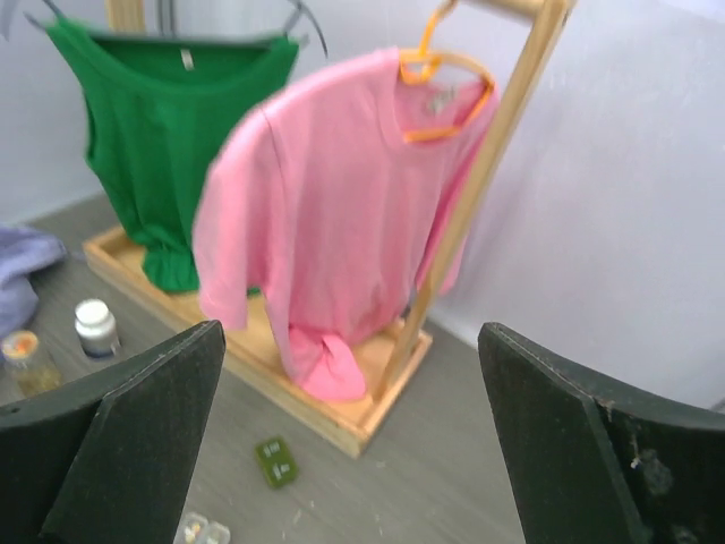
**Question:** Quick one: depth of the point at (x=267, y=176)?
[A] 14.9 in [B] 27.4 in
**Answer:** A

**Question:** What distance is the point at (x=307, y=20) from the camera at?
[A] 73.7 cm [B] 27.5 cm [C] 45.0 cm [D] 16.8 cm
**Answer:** A

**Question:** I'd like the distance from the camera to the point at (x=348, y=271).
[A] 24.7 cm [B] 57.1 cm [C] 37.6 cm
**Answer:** B

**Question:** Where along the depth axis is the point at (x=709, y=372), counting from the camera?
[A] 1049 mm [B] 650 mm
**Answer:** B

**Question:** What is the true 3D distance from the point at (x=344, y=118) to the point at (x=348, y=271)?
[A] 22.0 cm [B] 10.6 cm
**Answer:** A

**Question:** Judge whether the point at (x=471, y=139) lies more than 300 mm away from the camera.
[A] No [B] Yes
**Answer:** B

